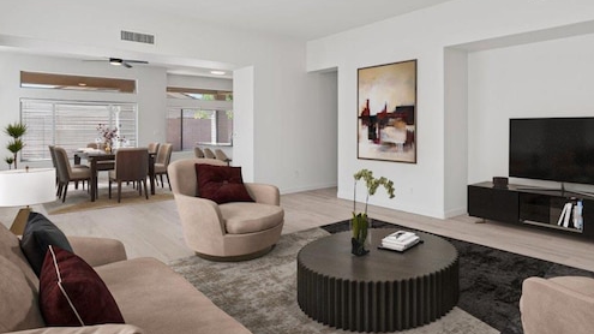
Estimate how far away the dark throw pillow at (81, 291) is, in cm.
117.1
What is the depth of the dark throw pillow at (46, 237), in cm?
178.5
